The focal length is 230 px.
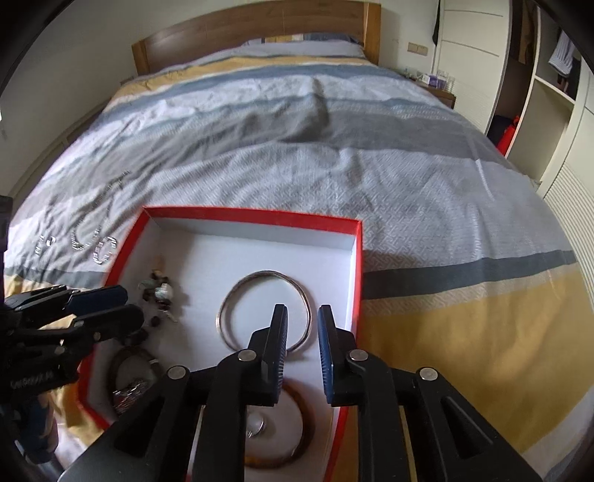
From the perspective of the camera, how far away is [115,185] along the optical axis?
0.285m

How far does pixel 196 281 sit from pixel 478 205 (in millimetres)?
311

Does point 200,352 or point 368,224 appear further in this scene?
point 368,224

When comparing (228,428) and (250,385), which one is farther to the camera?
(250,385)

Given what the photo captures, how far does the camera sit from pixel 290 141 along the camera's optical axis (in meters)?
0.279

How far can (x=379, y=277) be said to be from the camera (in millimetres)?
172

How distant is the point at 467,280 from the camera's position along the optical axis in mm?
159

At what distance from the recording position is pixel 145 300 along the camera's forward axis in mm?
171

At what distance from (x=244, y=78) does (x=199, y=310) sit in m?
0.856

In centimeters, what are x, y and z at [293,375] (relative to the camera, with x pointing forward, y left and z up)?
(13.9, 0.6, -8.3)

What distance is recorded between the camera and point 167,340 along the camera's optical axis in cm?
15.3

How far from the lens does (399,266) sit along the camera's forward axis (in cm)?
17.5

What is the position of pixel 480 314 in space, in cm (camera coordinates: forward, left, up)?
(14.1, -14.6, -5.0)

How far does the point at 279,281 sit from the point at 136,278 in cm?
14.2

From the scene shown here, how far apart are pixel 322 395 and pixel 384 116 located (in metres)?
0.437

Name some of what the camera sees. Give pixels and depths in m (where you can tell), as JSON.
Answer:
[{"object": "small nightstand", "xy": [437, 88], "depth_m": 1.056}, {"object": "silver bangle", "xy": [238, 293]}, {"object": "bed", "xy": [333, 148], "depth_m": 0.273}, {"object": "wooden headboard", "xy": [260, 25]}]

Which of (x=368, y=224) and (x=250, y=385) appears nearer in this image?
(x=250, y=385)

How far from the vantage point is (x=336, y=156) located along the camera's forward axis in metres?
0.262
